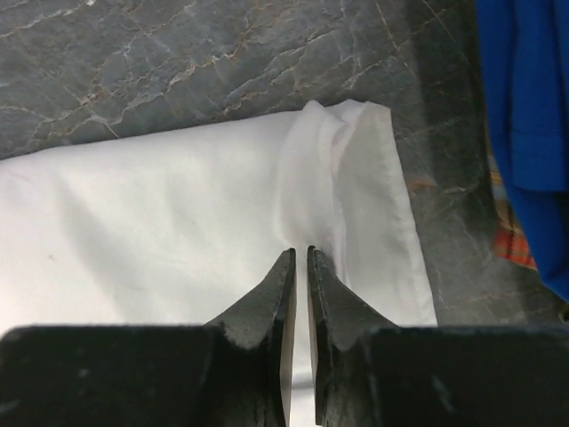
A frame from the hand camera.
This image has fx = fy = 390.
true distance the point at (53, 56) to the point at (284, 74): 0.09 metres.
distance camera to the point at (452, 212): 0.18 metres.
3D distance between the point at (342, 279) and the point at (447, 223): 0.06 metres.
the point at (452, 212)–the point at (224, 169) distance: 0.11 metres.
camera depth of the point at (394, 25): 0.16 metres.
